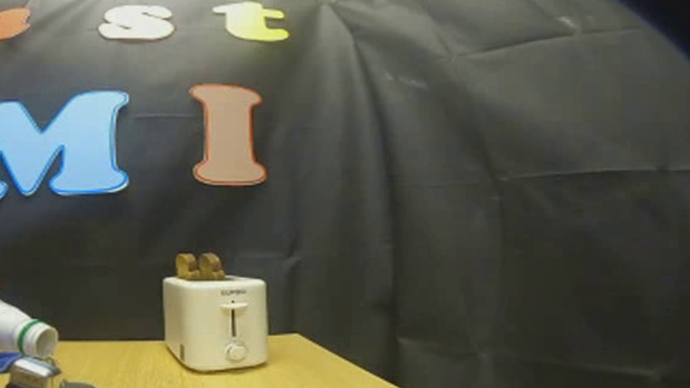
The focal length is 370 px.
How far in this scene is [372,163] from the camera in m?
0.831

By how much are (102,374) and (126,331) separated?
0.215 m

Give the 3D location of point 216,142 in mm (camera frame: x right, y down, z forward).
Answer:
(-254, -127, 727)

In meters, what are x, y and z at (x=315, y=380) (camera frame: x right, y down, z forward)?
(-0.024, 0.283, 0.444)

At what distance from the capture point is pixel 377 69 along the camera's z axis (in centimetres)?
91.8

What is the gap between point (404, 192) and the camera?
0.818m

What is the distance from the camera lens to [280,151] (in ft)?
2.613

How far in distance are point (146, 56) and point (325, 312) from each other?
0.764 meters

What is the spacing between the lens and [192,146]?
0.698 metres

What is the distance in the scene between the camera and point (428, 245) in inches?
30.08

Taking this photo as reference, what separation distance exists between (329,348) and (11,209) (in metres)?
0.748

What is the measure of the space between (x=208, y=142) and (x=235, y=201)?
0.500ft

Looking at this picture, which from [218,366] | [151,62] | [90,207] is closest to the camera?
[218,366]

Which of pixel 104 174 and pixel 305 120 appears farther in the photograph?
pixel 305 120

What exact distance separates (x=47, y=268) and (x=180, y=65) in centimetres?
58.5

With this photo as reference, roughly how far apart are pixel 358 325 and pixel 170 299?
1.341 feet

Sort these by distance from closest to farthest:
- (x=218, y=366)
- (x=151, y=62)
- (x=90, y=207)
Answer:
(x=218, y=366) → (x=90, y=207) → (x=151, y=62)

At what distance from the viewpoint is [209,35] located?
2.596 ft

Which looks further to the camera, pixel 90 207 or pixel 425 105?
pixel 425 105

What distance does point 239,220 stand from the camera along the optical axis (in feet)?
2.346

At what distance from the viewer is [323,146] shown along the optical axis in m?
0.839

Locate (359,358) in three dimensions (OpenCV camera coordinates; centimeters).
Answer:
(5.3, 38.8, 72.7)
